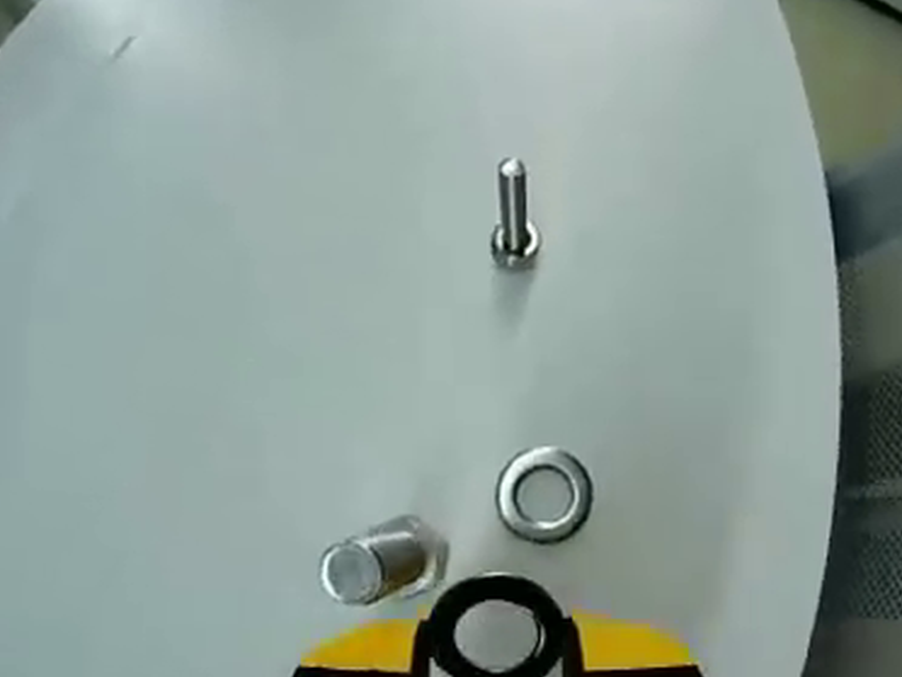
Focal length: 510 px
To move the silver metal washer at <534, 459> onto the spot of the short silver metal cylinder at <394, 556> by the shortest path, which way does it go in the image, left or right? left
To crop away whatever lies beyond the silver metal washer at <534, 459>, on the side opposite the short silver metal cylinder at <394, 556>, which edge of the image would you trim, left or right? right
